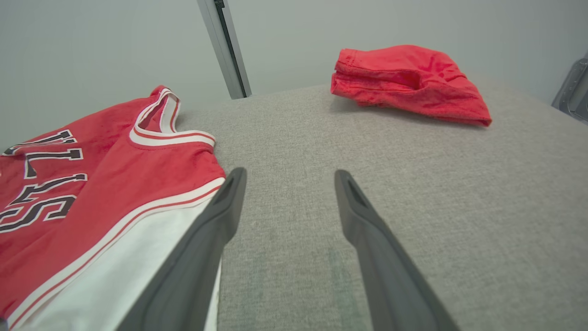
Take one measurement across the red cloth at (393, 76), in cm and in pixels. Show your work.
Actual size ~ 14.1 cm
Edge pixels: (335, 66), (478, 91)
Apparent size = sqrt((478 - 335)**2 + (91 - 66)**2) = 145 px
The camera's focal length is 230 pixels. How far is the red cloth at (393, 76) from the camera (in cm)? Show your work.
Distance = focal length * actual size / apparent size = 230 * 14.1 / 145 = 22.4 cm
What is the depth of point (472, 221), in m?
0.143
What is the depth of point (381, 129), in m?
0.227
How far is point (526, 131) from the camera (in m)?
0.203
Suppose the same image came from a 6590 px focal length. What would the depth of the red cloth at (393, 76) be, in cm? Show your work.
Distance = focal length * actual size / apparent size = 6590 * 14.1 / 145 = 640.8 cm
